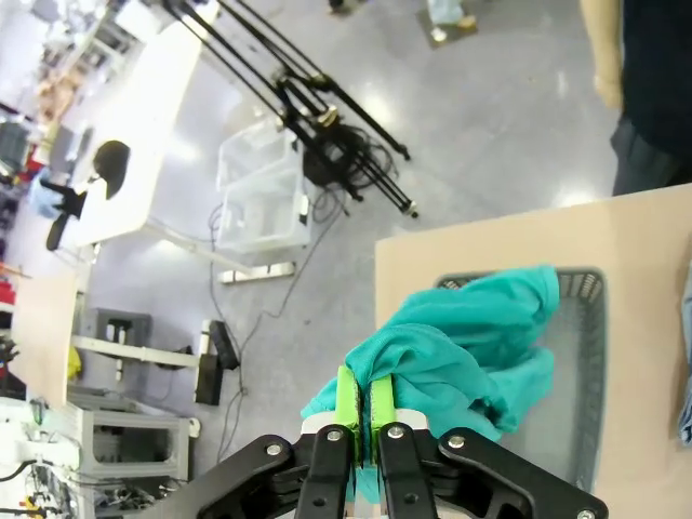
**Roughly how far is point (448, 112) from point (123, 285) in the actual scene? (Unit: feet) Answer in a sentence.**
The segment joining point (448, 112) and point (123, 285) has a length of 8.7 feet.

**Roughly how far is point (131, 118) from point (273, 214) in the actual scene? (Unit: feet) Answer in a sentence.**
The segment joining point (131, 118) and point (273, 214) has a length of 3.0 feet.

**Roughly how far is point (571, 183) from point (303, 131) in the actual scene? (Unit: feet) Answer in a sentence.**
The segment joining point (571, 183) and point (303, 131) has a length of 3.5 feet.

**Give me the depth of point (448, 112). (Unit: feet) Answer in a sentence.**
The distance between the lens and point (448, 112) is 5.7 feet.

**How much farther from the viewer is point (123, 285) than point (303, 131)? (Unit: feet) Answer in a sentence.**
Point (123, 285) sits deeper in the scene than point (303, 131), by 4.7 feet.

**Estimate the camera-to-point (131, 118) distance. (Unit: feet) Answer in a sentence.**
Point (131, 118) has a depth from the camera of 4.9 feet.

